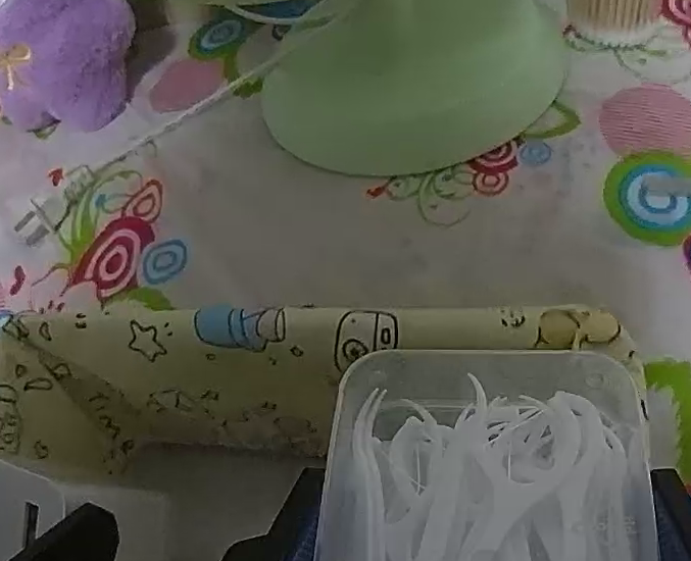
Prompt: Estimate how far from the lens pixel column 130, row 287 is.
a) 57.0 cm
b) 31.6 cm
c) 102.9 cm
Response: b

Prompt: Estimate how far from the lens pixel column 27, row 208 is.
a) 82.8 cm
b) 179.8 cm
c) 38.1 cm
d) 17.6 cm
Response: c

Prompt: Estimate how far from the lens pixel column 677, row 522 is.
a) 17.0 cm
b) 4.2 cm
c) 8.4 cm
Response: c

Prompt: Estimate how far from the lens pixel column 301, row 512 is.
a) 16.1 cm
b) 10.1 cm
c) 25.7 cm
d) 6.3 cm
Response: b

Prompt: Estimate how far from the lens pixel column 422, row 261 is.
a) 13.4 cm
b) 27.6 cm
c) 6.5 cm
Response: b

